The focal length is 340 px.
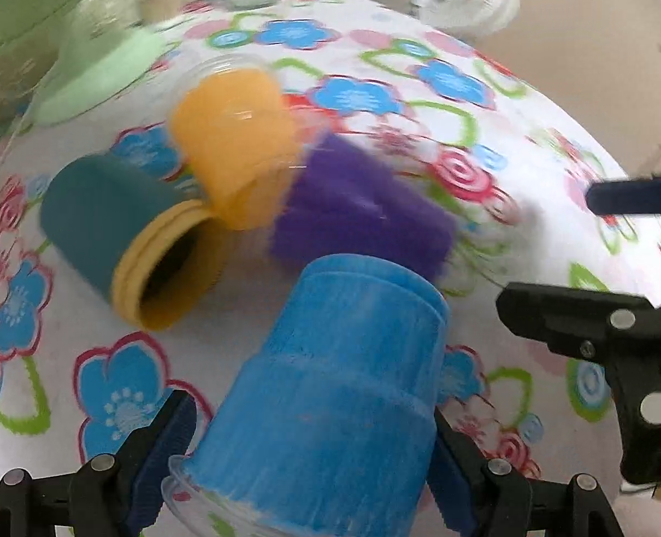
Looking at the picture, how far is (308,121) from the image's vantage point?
0.233 m

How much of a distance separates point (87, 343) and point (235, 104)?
0.510 ft

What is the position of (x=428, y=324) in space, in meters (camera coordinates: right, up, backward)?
(0.027, -0.015, -0.090)

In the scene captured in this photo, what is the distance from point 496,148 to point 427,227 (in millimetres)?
167

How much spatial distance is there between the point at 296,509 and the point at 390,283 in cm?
6.1

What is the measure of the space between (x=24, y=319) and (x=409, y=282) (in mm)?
235

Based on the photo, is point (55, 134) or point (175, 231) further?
point (55, 134)

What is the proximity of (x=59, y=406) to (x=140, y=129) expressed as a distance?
0.214 m

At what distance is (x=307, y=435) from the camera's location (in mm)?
65

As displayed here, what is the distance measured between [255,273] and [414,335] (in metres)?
0.113

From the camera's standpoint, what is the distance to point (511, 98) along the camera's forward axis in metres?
0.285

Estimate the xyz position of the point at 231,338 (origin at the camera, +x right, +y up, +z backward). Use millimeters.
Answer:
(-50, -36, -163)

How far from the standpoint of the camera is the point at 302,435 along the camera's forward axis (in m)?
0.065

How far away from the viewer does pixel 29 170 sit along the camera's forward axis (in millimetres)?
207

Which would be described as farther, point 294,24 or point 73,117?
point 294,24

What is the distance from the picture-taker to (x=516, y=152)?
244 mm

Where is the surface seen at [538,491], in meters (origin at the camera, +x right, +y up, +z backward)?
(0.057, -0.056, -0.061)

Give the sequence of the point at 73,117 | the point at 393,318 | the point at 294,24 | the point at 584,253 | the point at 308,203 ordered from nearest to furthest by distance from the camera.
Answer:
1. the point at 393,318
2. the point at 308,203
3. the point at 584,253
4. the point at 73,117
5. the point at 294,24

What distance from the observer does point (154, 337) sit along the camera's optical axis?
0.159m

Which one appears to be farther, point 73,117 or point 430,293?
point 73,117

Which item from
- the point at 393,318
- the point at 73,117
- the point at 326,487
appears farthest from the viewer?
the point at 73,117

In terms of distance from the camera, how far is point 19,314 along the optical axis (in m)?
0.154

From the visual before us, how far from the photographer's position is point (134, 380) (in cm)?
14.8
